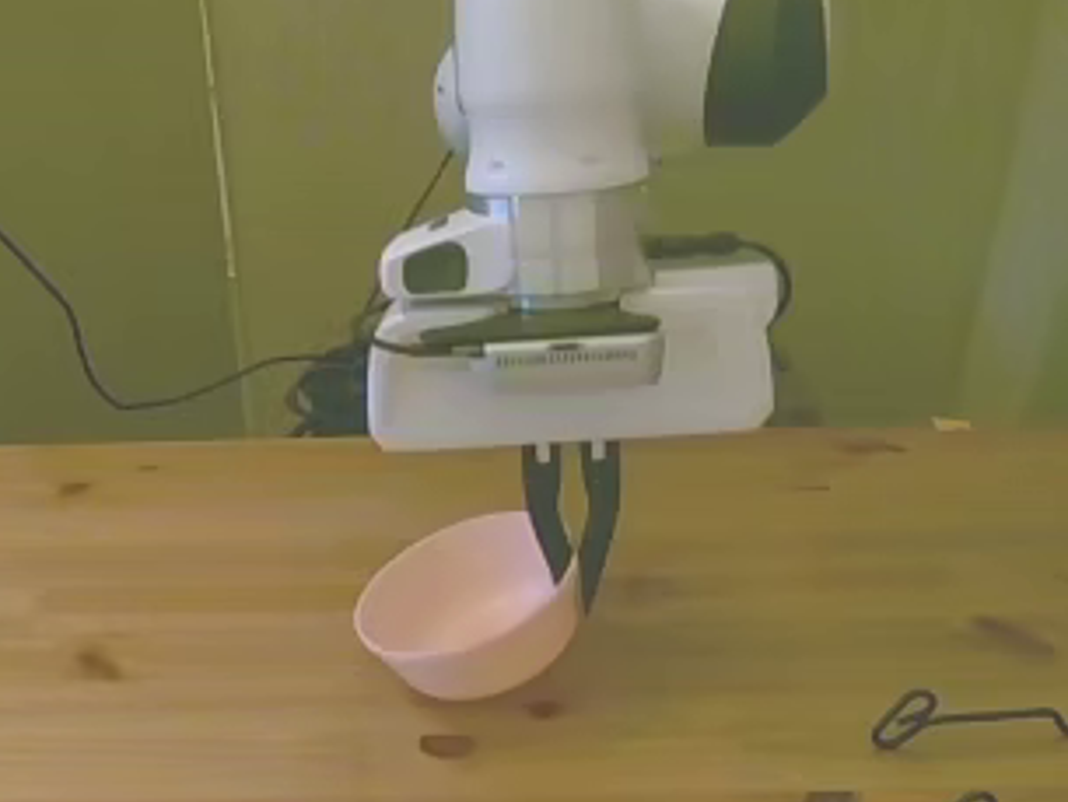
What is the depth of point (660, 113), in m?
0.680
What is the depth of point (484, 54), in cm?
60.8
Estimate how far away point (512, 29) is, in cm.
59.7
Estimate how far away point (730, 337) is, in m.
0.658
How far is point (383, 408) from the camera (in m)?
0.688
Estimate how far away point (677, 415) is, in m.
0.675
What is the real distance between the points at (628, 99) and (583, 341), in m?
0.113
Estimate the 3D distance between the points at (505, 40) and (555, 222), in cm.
8.1
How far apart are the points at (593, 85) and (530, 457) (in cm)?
18.3
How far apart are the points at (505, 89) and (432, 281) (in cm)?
9.3
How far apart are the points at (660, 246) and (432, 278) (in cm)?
11.0
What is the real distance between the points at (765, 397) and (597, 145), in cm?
14.8
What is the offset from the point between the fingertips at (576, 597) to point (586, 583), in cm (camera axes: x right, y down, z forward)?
0.3, -0.8, -1.6
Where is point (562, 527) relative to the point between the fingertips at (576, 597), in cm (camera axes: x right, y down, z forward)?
-1.1, -3.7, -2.6
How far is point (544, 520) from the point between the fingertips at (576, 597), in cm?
5.2
